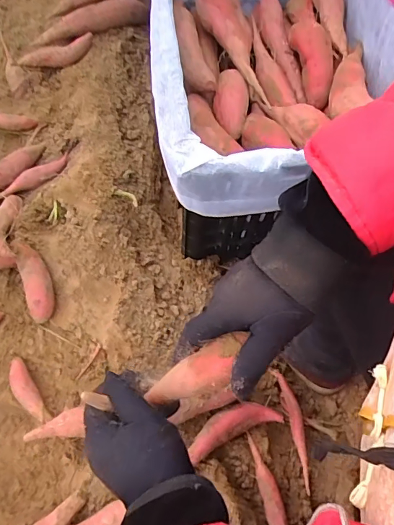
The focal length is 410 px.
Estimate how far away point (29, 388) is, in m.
0.571
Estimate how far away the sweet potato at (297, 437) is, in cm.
60.1
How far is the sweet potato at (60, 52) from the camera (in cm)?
80.1
